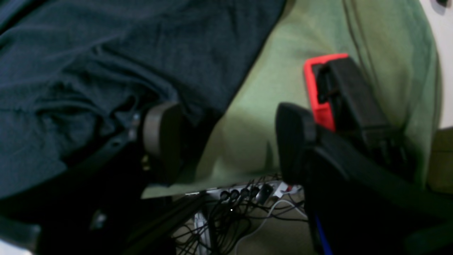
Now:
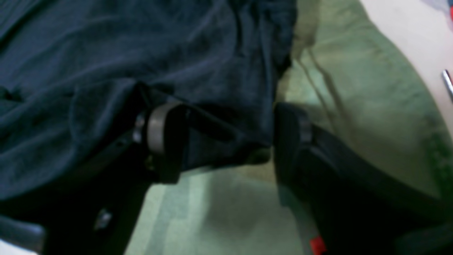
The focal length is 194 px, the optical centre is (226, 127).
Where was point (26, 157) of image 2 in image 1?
out of view
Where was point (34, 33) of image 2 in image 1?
out of view
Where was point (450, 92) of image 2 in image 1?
out of view
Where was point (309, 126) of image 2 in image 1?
on the gripper
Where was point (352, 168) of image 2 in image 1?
on the gripper
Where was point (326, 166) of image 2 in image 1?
on the gripper
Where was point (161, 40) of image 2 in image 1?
out of view
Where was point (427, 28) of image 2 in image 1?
out of view
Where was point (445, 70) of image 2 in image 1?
out of view
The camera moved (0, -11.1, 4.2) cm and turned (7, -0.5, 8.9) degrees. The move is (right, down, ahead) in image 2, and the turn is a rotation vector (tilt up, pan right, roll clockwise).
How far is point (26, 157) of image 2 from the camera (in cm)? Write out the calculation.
In image 1: out of view, so can't triangulate
Estimated depth ≈ 12.2 cm
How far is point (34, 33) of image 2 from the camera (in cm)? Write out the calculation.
In image 1: out of view, so can't triangulate
Estimated depth ≈ 17.7 cm
